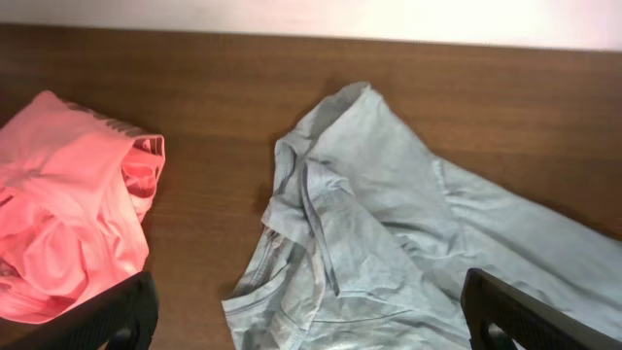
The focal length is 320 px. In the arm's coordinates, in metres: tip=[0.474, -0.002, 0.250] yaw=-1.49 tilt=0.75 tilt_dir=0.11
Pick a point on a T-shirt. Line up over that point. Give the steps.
T-shirt: pixel (390, 224)
Spot straight below the gripper: (317, 275)
Offset right in the picture ≈ 0.080 m
Offset up in the picture ≈ 0.054 m
Picture right, in the arm's axes = (cos(yaw), sin(yaw)) = (cos(-1.49), sin(-1.49)) = (0.081, -0.997)
Picture up, in the arm's axes = (-sin(yaw), cos(yaw)) = (0.997, 0.081)
Move = offset right · picture right + offset up · picture up = 0.080 · (0.081, -0.997) + 0.054 · (0.997, 0.081) = (0.060, -0.075) m
Goal = tip + move = (0.474, -0.002) + (0.060, -0.075) = (0.534, -0.077) m
Length of the move = √(0.060² + (-0.075)²) = 0.096 m
Lined up already (within 0.02 m)? 0.096 ≥ 0.02, so no
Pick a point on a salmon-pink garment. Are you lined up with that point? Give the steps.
Salmon-pink garment: pixel (58, 203)
Spot straight below the gripper: (317, 275)
Offset right in the picture ≈ -0.256 m
Offset up in the picture ≈ 0.067 m
Picture right, in the arm's axes = (cos(yaw), sin(yaw)) = (cos(-1.49), sin(-1.49)) = (0.081, -0.997)
Picture up, in the arm's axes = (-sin(yaw), cos(yaw)) = (0.997, 0.081)
Move = offset right · picture right + offset up · picture up = -0.256 · (0.081, -0.997) + 0.067 · (0.997, 0.081) = (0.046, 0.261) m
Goal = tip + move = (0.474, -0.002) + (0.046, 0.261) = (0.520, 0.259) m
Length of the move = √(0.046² + 0.261²) = 0.265 m
Lined up (within 0.02 m)? 0.265 ≥ 0.02, so no
